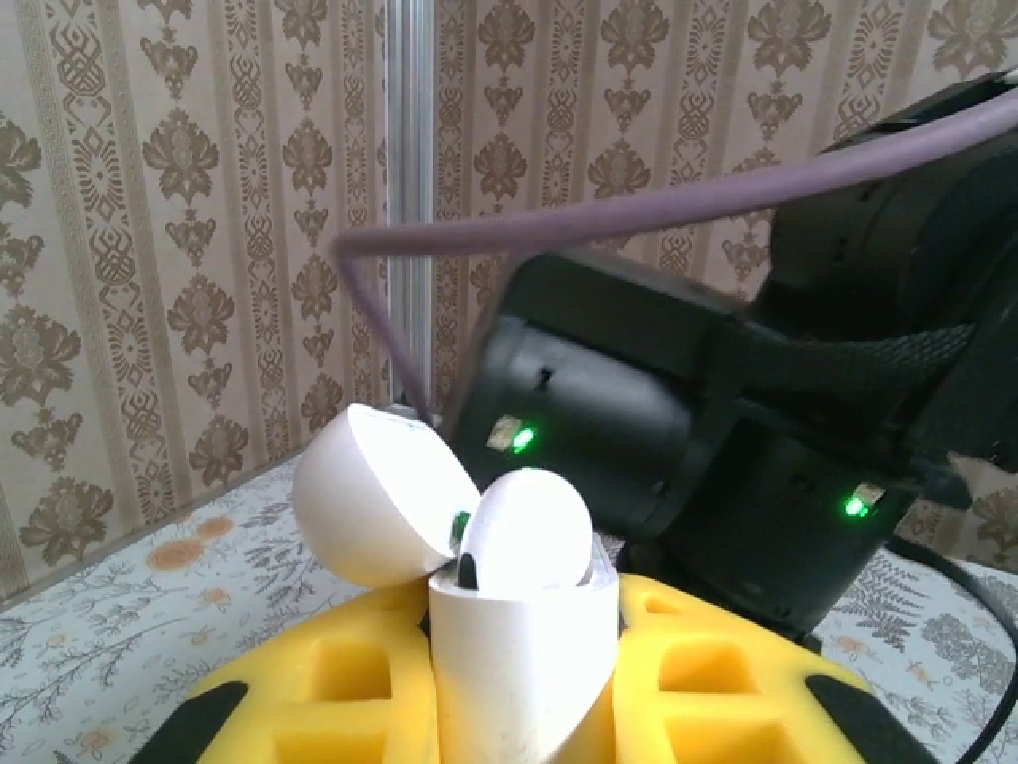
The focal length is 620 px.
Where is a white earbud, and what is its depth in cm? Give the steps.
Pixel: (528, 537)
Endpoints: (465, 532), (592, 532)
Size in the image = 592 - 465 = 127 px
Real size ≈ 1.4 cm
Depth = focal length × real size / size in the image = 620 × 1.4 / 127 = 6.8 cm
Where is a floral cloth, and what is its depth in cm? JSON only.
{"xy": [104, 651], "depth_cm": 39.4}
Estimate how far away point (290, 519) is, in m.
0.542
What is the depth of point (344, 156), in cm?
67.0
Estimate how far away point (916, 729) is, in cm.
37.4
